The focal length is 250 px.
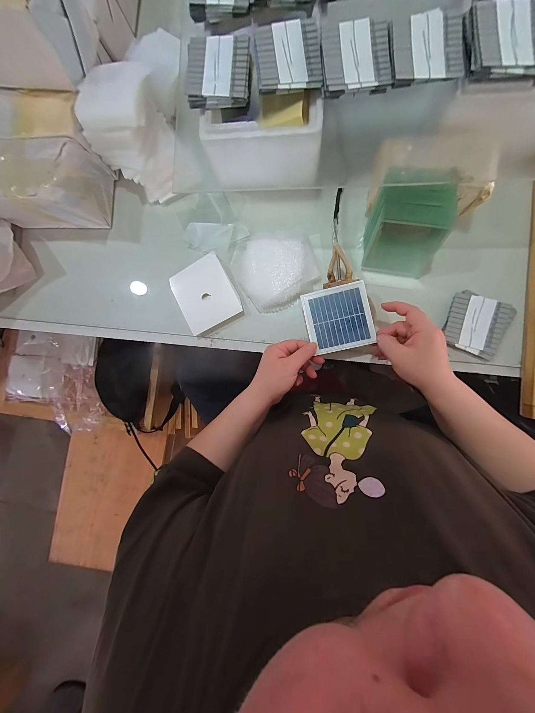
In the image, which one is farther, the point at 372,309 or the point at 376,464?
the point at 372,309

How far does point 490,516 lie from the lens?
0.215m

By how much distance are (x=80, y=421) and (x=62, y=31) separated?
0.680 metres

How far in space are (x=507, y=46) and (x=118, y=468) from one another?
1172 mm

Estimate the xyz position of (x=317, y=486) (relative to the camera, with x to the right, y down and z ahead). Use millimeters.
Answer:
(51, 134, 257)

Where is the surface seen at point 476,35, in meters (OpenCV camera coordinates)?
(0.239, -0.367, 0.284)

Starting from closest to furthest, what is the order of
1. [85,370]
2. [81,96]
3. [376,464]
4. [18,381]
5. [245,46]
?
1. [376,464]
2. [245,46]
3. [81,96]
4. [85,370]
5. [18,381]

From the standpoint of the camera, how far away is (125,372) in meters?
0.626

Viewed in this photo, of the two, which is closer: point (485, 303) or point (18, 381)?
point (485, 303)

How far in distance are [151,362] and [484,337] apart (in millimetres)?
694

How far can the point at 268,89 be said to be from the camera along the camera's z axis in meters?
0.316

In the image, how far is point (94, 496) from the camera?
2.578 feet

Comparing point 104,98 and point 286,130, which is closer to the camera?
point 286,130

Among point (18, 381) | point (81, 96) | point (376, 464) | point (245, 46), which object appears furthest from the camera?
point (18, 381)

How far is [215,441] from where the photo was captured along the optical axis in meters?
0.358

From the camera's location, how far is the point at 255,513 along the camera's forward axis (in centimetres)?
23.5

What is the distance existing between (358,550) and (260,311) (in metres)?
0.340

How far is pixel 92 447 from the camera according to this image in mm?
770

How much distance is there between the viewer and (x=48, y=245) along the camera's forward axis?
48.9 cm

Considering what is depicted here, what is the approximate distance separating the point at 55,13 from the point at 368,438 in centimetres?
67.2

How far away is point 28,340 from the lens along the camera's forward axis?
2.168 feet

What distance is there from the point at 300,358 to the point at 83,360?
20.05 inches

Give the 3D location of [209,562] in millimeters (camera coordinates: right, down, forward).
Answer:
(-48, 170, 205)
